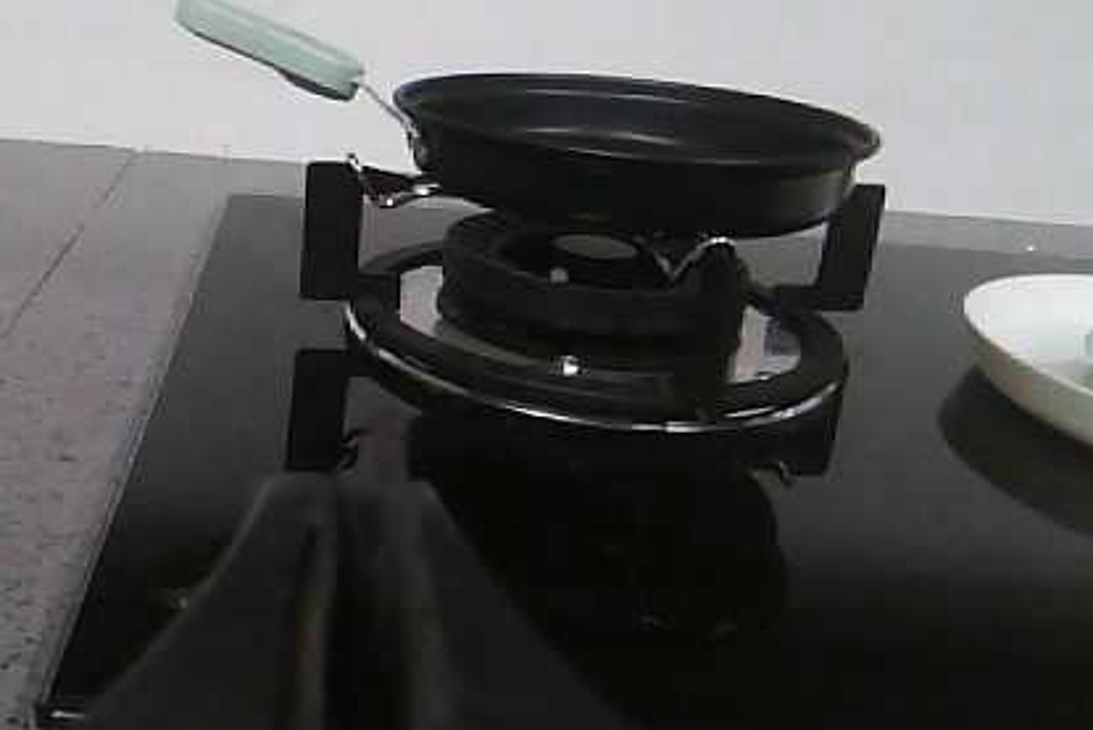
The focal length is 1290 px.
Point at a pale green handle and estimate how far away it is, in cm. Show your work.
Position in the image: (314, 64)
Edges: (183, 0), (358, 87)
Apparent span = sqrt((358 - 183)**2 + (87 - 0)**2) = 195 px
True span ~ 5.9 cm
Distance from the camera = focal length * true span / apparent span = 1290 * 5.9 / 195 = 39.0 cm
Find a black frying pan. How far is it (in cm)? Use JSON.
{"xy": [625, 156], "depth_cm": 37.2}
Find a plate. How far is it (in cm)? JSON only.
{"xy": [1033, 320], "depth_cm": 49.8}
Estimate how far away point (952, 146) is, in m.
0.74
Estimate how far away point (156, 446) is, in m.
0.37
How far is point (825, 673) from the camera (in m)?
0.29
